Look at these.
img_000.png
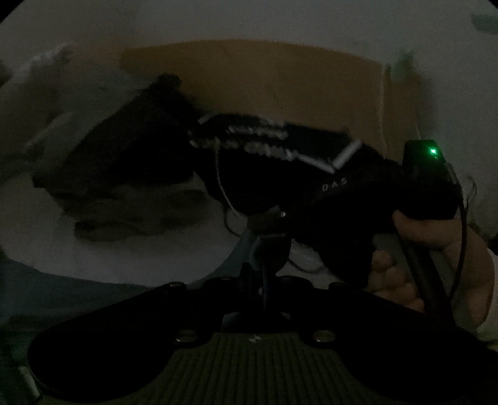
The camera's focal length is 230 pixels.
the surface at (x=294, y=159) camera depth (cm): 39.8
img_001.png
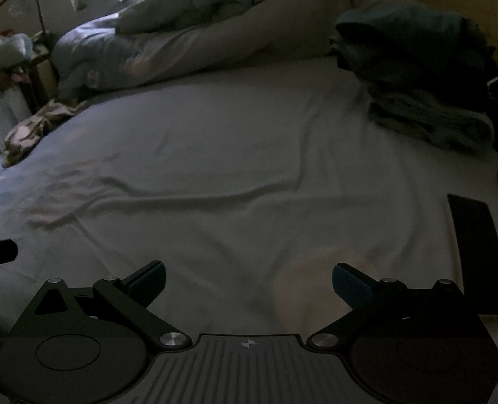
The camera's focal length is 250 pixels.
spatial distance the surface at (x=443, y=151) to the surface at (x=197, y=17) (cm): 80.7
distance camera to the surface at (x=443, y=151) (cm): 32.9
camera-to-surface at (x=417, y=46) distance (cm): 28.0
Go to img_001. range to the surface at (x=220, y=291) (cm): 22.3
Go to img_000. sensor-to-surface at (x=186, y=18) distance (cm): 74.3
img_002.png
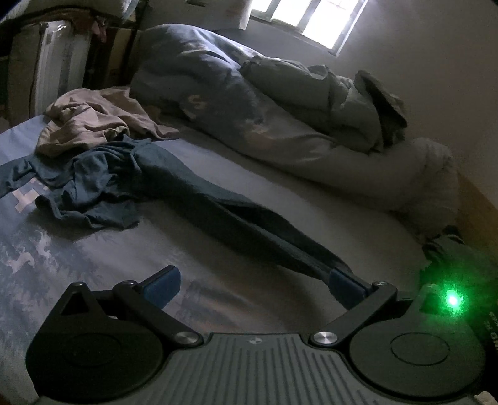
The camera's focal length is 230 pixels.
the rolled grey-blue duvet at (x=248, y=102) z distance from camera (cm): 63.5
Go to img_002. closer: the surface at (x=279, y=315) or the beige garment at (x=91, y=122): surface at (x=279, y=315)
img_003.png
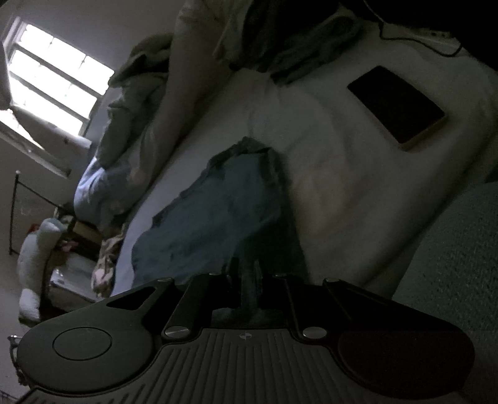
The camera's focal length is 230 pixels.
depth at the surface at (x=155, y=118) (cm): 80.6
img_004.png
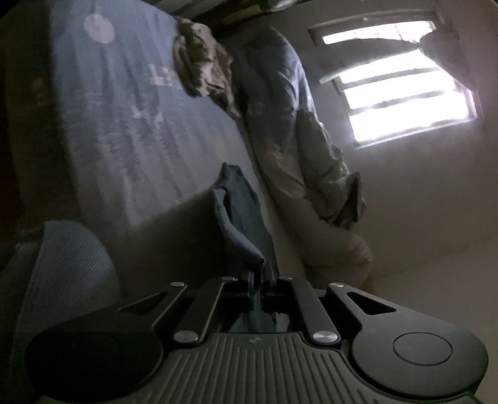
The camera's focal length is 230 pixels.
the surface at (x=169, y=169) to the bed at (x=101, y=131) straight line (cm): 16.3
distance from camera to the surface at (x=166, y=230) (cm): 38.6
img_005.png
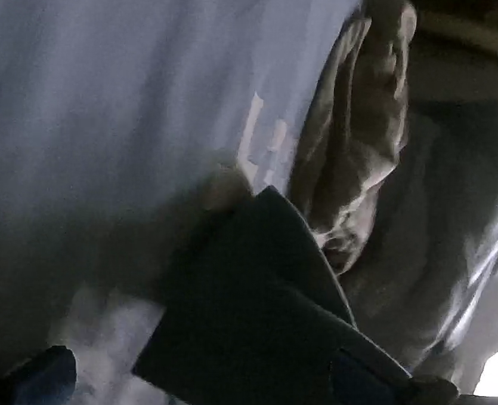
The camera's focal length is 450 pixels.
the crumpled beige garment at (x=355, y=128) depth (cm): 39.3
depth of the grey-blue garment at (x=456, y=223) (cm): 72.7
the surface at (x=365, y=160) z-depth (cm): 37.0
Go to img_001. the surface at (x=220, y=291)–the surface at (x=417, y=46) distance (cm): 43.3
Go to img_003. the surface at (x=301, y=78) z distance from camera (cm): 41.9
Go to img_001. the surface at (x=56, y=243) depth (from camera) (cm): 27.6
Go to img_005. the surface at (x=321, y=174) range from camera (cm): 38.8
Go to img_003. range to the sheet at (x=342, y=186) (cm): 24.1
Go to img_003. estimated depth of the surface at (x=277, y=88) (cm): 46.8
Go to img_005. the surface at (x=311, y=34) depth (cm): 34.3
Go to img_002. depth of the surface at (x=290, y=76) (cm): 65.2
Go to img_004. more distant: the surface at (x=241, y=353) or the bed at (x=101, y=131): bed at (x=101, y=131)
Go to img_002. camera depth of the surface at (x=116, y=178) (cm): 36.8
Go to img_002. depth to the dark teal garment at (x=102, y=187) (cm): 32.9
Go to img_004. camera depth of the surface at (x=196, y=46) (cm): 61.2
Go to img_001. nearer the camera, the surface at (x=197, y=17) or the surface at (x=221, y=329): surface at (x=221, y=329)
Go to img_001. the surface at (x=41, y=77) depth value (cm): 98.7
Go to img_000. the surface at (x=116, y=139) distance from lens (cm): 27.4
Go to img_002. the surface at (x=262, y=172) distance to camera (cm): 64.6
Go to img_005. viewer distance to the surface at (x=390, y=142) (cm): 39.8
